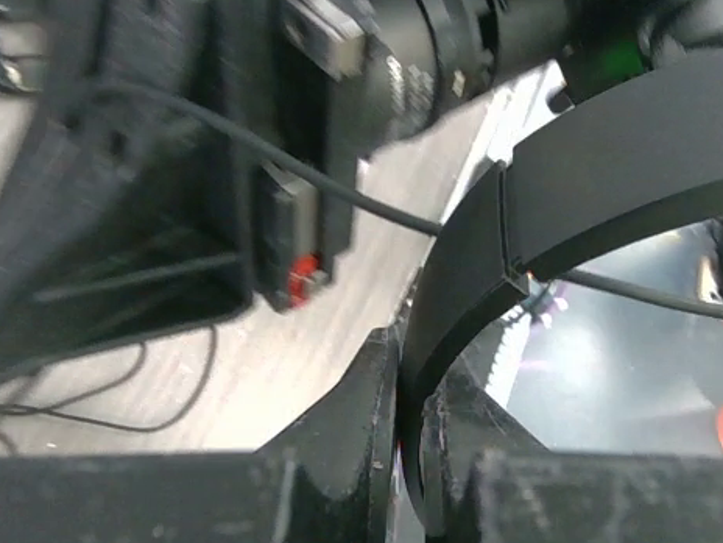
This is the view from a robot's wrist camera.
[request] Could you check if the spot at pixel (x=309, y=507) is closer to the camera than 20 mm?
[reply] No
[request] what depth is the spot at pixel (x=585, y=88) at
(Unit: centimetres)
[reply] I'd say 22.4 cm.
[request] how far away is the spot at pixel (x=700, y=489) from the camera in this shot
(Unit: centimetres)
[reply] About 3.1 cm from the camera.
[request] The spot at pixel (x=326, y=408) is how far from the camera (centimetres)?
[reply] Its depth is about 9.6 cm.
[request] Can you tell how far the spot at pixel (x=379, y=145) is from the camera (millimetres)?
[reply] The camera is 174 mm from the spot at pixel (x=379, y=145).
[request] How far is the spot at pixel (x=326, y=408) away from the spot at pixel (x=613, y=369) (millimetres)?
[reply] I'd say 666 mm.
